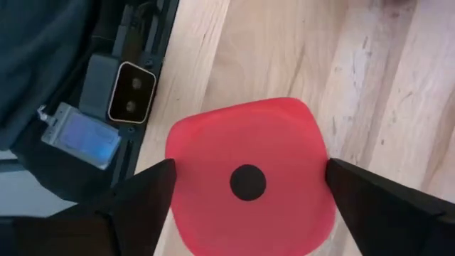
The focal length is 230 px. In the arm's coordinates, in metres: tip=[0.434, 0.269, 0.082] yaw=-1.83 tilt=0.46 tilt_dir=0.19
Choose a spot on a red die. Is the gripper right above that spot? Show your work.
Red die: at (247, 183)
Where the gripper would land: (252, 169)
Gap right in the image ≈ -0.001 m
Gap up in the image ≈ -0.007 m
Image right, in the arm's axes = (cos(yaw), sin(yaw)) = (cos(-1.83), sin(-1.83)) = (-0.256, -0.967)
Image up, in the arm's axes = (-sin(yaw), cos(yaw)) = (0.967, -0.256)
Move = gap right × image right + gap up × image up = -0.001 × (-0.256, -0.967) + (-0.007) × (0.967, -0.256) = (-0.007, 0.003) m
New position = tip + move = (0.434, 0.269) + (-0.007, 0.003) = (0.427, 0.272) m
Length of the move = √((-0.007)² + 0.003²) = 0.008 m
Lined up (within 0.02 m)? 0.008 < 0.02, so yes
